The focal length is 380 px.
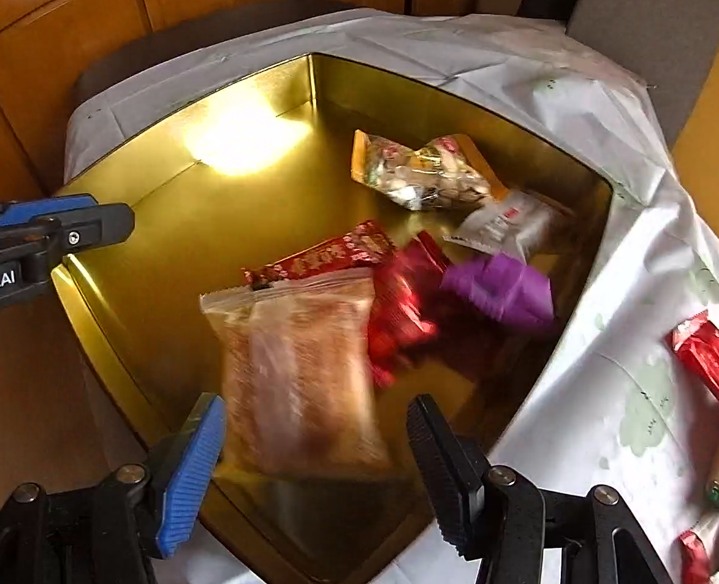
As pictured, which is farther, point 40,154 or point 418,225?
point 40,154

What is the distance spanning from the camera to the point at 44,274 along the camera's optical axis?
0.081 meters

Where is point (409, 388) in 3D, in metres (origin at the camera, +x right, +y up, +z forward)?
(0.024, -0.045, 0.173)

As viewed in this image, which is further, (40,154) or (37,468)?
(40,154)

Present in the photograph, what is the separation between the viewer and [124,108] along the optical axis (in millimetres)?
343

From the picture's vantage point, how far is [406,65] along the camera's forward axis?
1.243ft

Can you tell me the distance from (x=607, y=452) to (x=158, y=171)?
34.7 cm

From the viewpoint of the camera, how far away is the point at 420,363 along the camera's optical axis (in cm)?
17.9

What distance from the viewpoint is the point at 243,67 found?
38.9 centimetres

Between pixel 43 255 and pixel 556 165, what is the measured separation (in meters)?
0.276

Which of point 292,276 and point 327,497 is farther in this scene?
point 292,276

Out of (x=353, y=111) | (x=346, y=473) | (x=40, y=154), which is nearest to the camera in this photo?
(x=346, y=473)

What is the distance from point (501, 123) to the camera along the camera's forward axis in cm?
23.4

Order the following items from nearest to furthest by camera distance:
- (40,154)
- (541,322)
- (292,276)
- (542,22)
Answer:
(541,322) < (292,276) < (40,154) < (542,22)

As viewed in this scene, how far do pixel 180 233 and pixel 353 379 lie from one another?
0.537 ft

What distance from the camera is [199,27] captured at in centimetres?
54.0

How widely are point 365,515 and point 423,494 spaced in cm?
2.7

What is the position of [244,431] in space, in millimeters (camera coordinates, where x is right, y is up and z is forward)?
(-42, -53, 130)

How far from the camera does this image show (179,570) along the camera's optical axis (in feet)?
0.400

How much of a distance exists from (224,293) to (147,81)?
0.419m

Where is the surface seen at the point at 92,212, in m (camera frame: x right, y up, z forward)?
(-0.108, 0.034, 0.125)

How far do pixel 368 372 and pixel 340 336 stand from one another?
0.69 inches

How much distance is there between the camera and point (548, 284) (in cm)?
15.5
